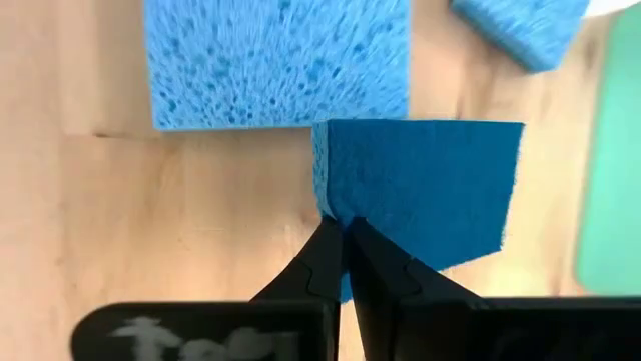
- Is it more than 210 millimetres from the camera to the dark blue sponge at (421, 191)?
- No.
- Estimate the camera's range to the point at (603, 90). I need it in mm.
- 192 millimetres.
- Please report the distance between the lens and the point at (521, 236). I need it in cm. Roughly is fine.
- 19 centimetres.
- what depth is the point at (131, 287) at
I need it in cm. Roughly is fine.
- 14 centimetres.
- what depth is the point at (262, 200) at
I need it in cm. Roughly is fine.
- 15 centimetres.
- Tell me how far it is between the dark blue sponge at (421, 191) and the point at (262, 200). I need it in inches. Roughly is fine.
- 3 inches.
